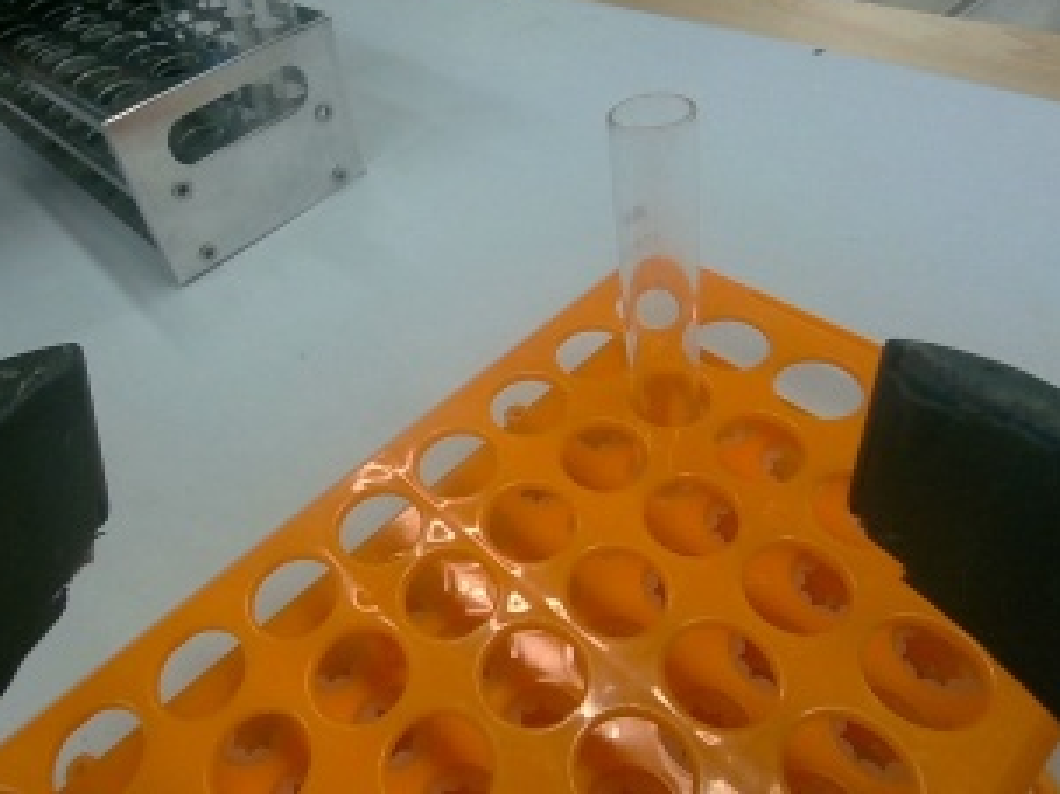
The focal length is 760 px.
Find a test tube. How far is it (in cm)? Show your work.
Position in the image: (652, 120)
Endpoints: (621, 261), (698, 256)
Apparent span = √((698 - 621)² + (261 - 256)²) = 77 px
True span ≈ 1.4 cm
Distance from the camera = focal length · true span / apparent span = 760 · 1.4 / 77 = 13.8 cm
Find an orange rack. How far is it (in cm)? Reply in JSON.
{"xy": [578, 603], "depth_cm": 14.4}
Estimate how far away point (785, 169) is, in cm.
30.1
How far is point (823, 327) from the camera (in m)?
0.177
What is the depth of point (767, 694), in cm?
12.8
